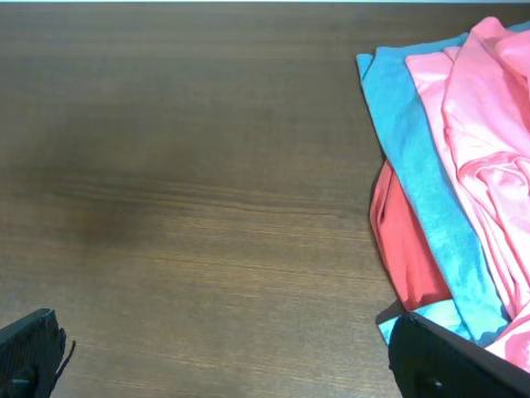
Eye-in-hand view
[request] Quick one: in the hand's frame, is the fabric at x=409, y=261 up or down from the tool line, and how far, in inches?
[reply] down by 5.9 inches
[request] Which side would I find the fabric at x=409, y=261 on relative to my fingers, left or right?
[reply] right
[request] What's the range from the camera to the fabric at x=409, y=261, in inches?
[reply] approx. 15.2 inches
